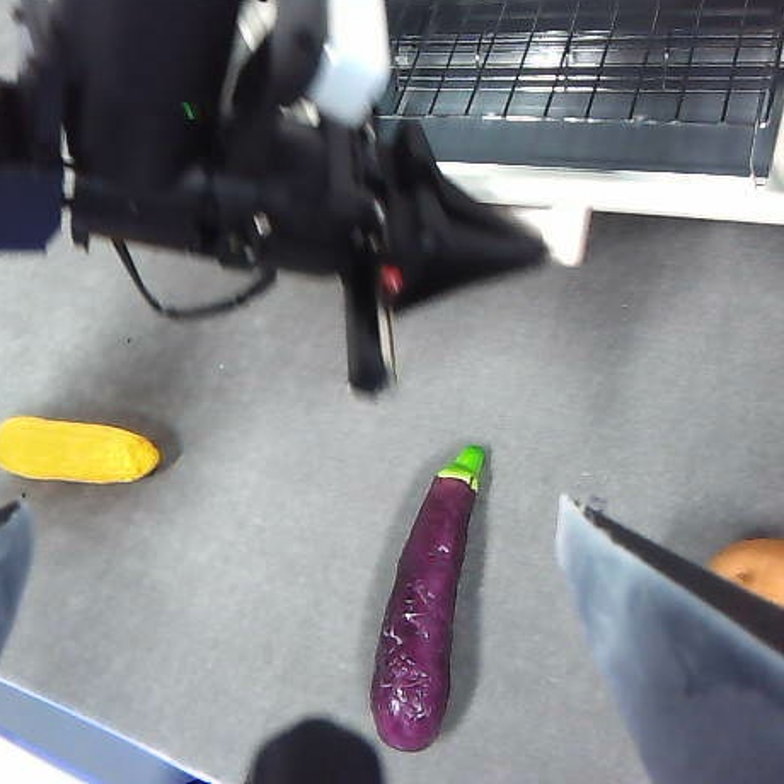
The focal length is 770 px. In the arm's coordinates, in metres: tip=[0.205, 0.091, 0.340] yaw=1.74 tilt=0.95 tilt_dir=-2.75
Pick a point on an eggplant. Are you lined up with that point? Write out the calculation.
Eggplant: pixel (408, 694)
Where the gripper would land if it went straight down: (483, 738)
Error right in the image ~ -0.033 m
Error up in the image ~ 0.017 m
Image right, in the arm's axes = (cos(yaw), sin(yaw)) = (cos(1.74), sin(1.74)) = (-0.168, 0.986)
Image up, in the arm's axes = (-sin(yaw), cos(yaw)) = (-0.986, -0.168)
Move = error right * image right + error up * image up = -0.033 * (-0.168, 0.986) + 0.017 * (-0.986, -0.168) = (-0.011, -0.035) m
New position = tip + move = (0.205, 0.091) + (-0.011, -0.035) = (0.194, 0.056) m
Distance to move = sqrt((-0.011)**2 + (-0.035)**2) = 0.037 m
Lined up (within 0.02 m)? 0.037 >= 0.02, so no
